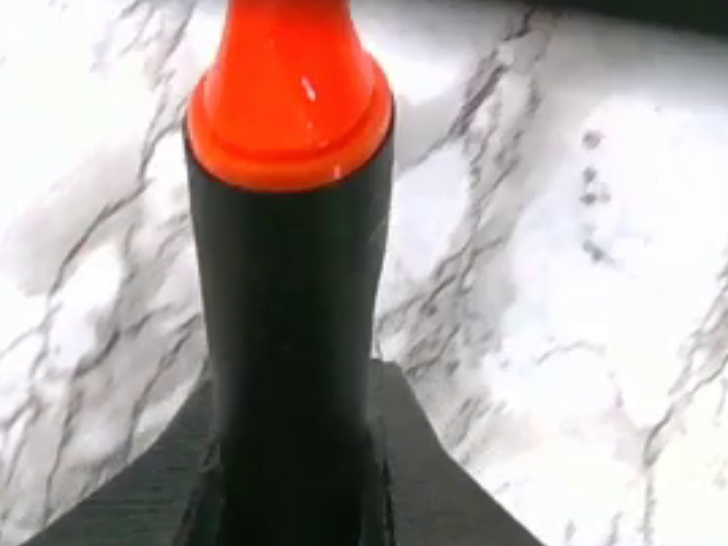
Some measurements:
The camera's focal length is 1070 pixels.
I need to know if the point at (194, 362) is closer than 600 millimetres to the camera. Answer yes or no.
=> Yes.
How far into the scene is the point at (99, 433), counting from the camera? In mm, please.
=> 259 millimetres.
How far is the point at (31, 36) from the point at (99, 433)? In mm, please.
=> 104 millimetres.
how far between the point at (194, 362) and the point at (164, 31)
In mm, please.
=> 91 millimetres.
